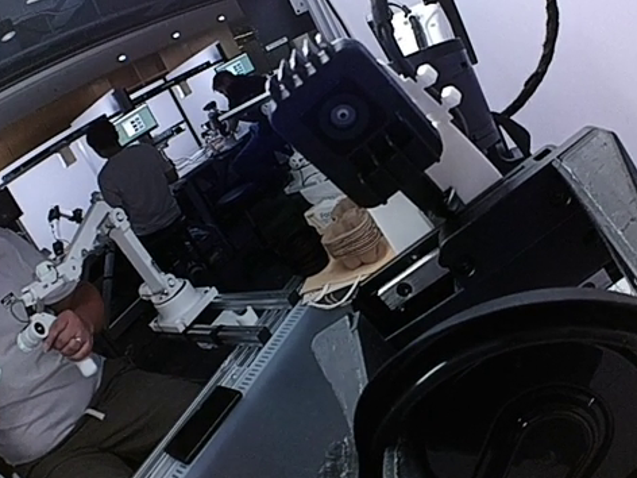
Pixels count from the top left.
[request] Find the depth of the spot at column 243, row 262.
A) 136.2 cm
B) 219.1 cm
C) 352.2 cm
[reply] C
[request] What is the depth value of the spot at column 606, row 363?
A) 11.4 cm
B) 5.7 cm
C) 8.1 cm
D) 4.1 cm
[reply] C
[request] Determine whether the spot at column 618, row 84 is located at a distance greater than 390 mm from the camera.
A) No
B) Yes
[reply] B
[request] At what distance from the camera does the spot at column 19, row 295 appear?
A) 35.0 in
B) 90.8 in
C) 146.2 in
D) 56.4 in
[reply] A
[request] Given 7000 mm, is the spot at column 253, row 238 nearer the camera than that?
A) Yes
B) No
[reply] A
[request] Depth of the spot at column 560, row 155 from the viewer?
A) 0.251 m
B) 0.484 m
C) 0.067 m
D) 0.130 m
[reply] D
